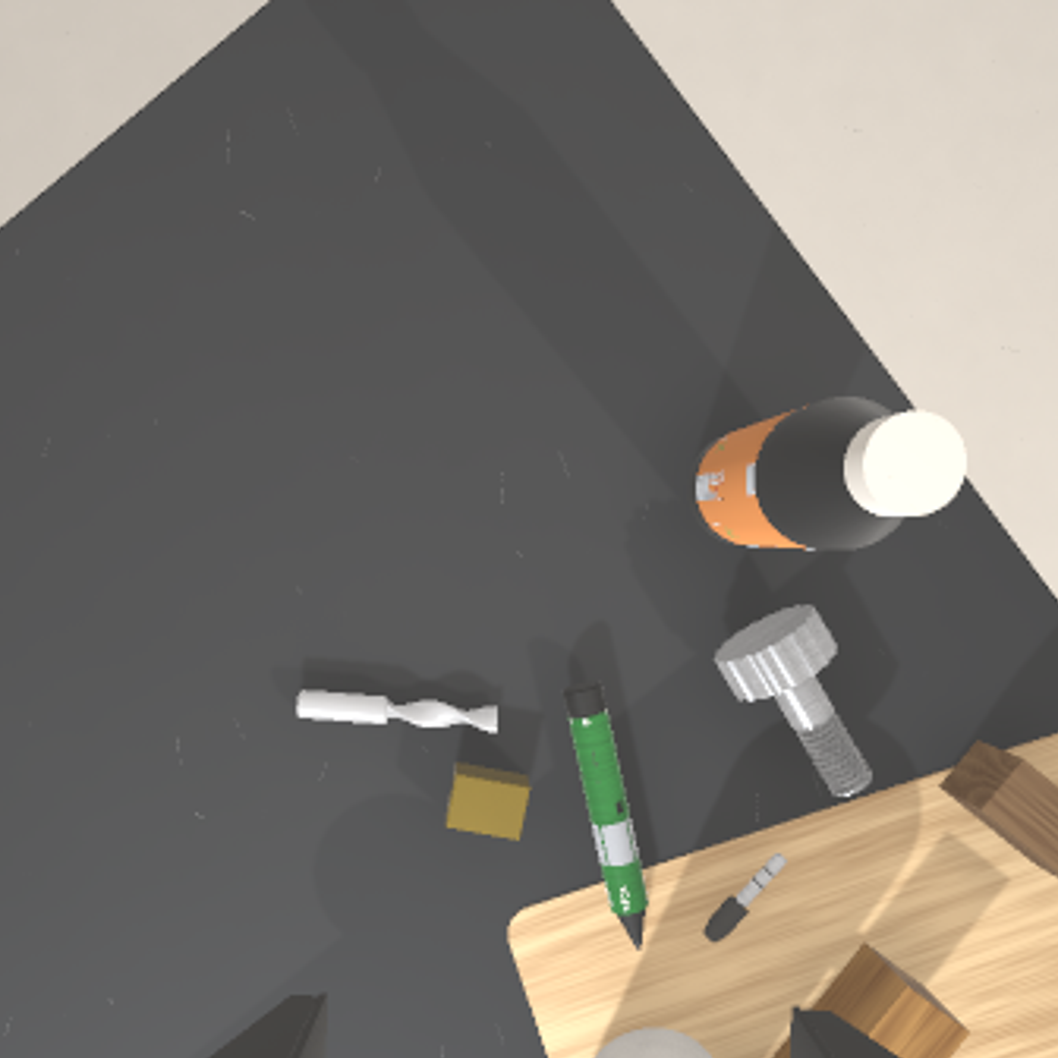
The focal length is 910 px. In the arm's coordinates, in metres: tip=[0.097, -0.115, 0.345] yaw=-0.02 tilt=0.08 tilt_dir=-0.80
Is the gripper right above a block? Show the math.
Block: at (486, 801)
Spot straight below the gripper: (495, 721)
Gap right in the image ~ -0.004 m
Gap up in the image ~ -0.034 m
Image right, in the arm's axes = (cos(yaw), sin(yaw)) = (cos(-0.02), sin(-0.02)) = (1.000, -0.020)
Image up, in the arm's axes = (-sin(yaw), cos(yaw)) = (0.020, 1.000)
Move = gap right * image right + gap up * image up = -0.004 * (1.000, -0.020) + (-0.034) * (0.020, 1.000) = (-0.005, -0.034) m
New position = tip + move = (0.097, -0.115) + (-0.005, -0.034) = (0.092, -0.149) m
Length of the move = sqrt((-0.005)**2 + (-0.034)**2) = 0.034 m
Lined up (within 0.02 m)? 0.034 >= 0.02, so no
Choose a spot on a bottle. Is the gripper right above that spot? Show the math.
Bottle: at (826, 477)
Spot straight below the gripper: (495, 721)
Gap right in the image ~ 0.096 m
Gap up in the image ~ 0.104 m
Image right, in the arm's axes = (cos(yaw), sin(yaw)) = (cos(-0.02), sin(-0.02)) = (1.000, -0.020)
Image up, in the arm's axes = (-sin(yaw), cos(yaw)) = (0.020, 1.000)
Move = gap right * image right + gap up * image up = 0.096 * (1.000, -0.020) + 0.104 * (0.020, 1.000) = (0.098, 0.102) m
New position = tip + move = (0.097, -0.115) + (0.098, 0.102) = (0.195, -0.013) m
Length of the move = sqrt(0.098**2 + 0.102**2) = 0.141 m
Lined up (within 0.02 m)? 0.141 >= 0.02, so no
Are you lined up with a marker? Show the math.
Marker: at (609, 804)
Spot straight below the gripper: (495, 721)
Gap right in the image ~ 0.051 m
Gap up in the image ~ -0.035 m
Image right, in the arm's axes = (cos(yaw), sin(yaw)) = (cos(-0.02), sin(-0.02)) = (1.000, -0.020)
Image up, in the arm's axes = (-sin(yaw), cos(yaw)) = (0.020, 1.000)
Move = gap right * image right + gap up * image up = 0.051 * (1.000, -0.020) + (-0.035) * (0.020, 1.000) = (0.050, -0.036) m
New position = tip + move = (0.097, -0.115) + (0.050, -0.036) = (0.147, -0.151) m
Length of the move = sqrt(0.050**2 + (-0.036)**2) = 0.062 m
Lined up (within 0.02 m)? 0.062 >= 0.02, so no
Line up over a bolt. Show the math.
Bolt: at (785, 672)
Spot straight below the gripper: (495, 721)
Gap right in the image ~ 0.117 m
Gap up in the image ~ 0.029 m
Image right, in the arm's axes = (cos(yaw), sin(yaw)) = (cos(-0.02), sin(-0.02)) = (1.000, -0.020)
Image up, in the arm's axes = (-sin(yaw), cos(yaw)) = (0.020, 1.000)
Move = gap right * image right + gap up * image up = 0.117 * (1.000, -0.020) + 0.029 * (0.020, 1.000) = (0.118, 0.027) m
New position = tip + move = (0.097, -0.115) + (0.118, 0.027) = (0.215, -0.088) m
Length of the move = sqrt(0.118**2 + 0.027**2) = 0.121 m
Lined up to begin with (within 0.02 m)? 0.121 >= 0.02, so no
